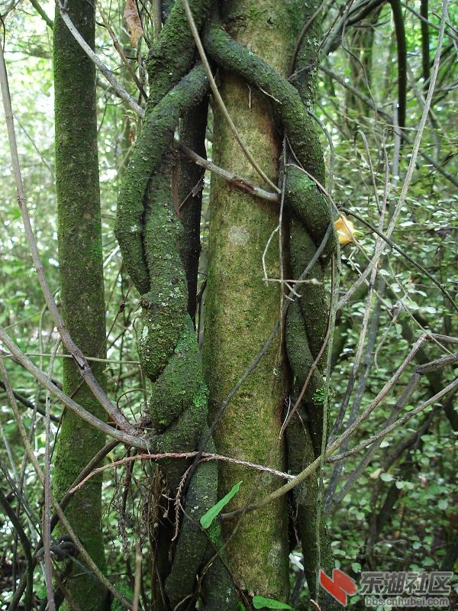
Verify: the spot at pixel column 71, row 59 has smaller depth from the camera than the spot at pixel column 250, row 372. No
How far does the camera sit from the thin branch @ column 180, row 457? 1.14 metres
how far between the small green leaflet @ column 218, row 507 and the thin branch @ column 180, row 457 0.10 metres
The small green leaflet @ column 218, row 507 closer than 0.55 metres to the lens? No
